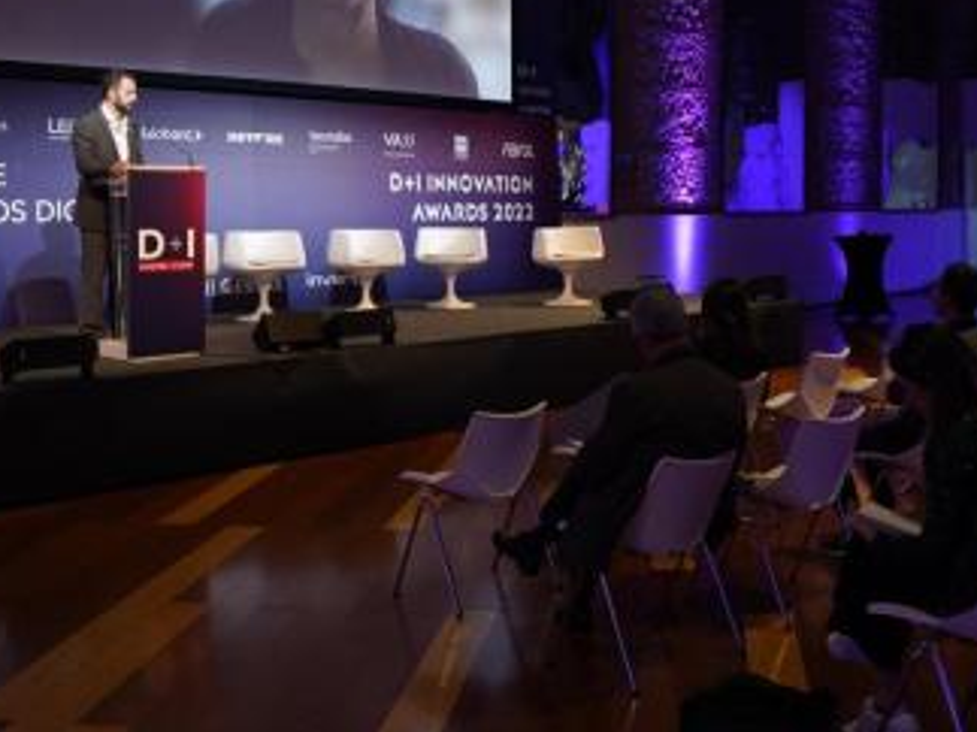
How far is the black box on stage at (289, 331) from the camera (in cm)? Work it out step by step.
Endpoints: (252, 332), (326, 332)
Actual size: about 38.8 cm
Apparent size = 326 - 252 = 74 px
Focal length: about 1370 px
Depth = focal length * actual size / apparent size = 1370 * 38.8 / 74 = 718.3 cm
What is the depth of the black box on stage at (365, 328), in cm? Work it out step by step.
Endpoints: (325, 327), (396, 325)
Actual size: about 38.8 cm
Apparent size = sqrt((396 - 325)^2 + (327 - 325)^2) = 71 px
Depth = focal length * actual size / apparent size = 1370 * 38.8 / 71 = 748.7 cm
